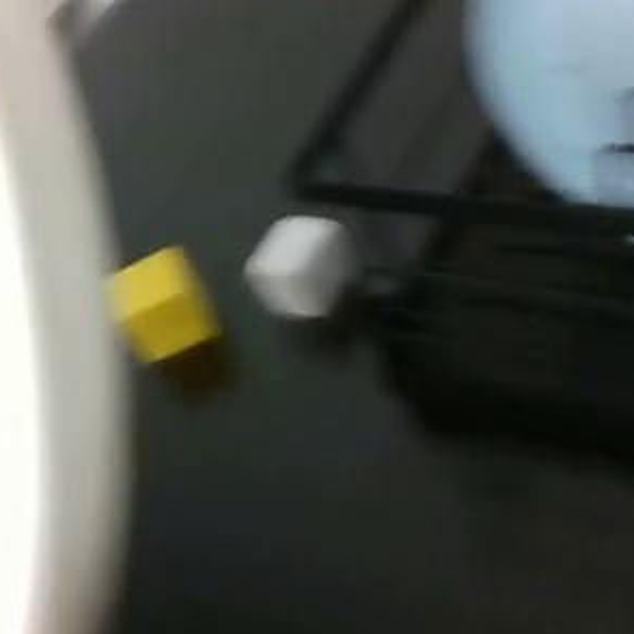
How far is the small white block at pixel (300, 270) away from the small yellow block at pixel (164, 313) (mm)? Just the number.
71

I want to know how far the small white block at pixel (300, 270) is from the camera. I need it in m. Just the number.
0.609

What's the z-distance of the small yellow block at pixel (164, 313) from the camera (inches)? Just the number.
25.0

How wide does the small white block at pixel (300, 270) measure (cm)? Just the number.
4.5

